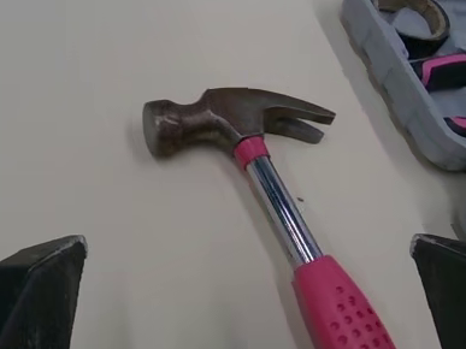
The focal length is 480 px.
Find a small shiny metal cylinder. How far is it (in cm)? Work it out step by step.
Pixel: (296, 237)
Endpoints: (256, 158), (308, 261)
Size in pixels = √((308 − 256)² + (261 − 158)²) = 115 px
Real size ≈ 4.3 cm
Distance from the camera = focal length × real size ÷ size in pixels = 480 × 4.3 ÷ 115 = 17.9 cm
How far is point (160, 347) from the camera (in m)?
0.143
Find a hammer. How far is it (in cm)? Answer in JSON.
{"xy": [229, 119], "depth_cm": 17.9}
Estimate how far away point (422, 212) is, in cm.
18.8
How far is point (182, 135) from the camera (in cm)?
17.5
